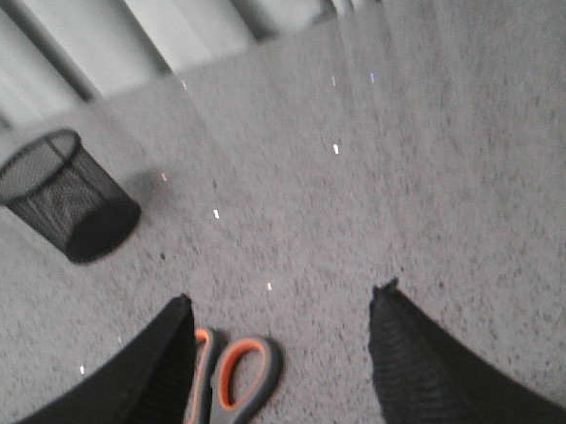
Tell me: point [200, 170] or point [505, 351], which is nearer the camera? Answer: Point [505, 351], I think.
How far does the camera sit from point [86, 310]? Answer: It's about 402 mm away.
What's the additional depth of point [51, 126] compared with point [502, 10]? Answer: Just about 245 mm.
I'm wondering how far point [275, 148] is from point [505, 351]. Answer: About 266 mm, straight-line.
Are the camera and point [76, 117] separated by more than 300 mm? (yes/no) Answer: yes
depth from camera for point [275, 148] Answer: The camera is 447 mm from point [275, 148].
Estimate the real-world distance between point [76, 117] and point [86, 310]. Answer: Looks like 380 mm.
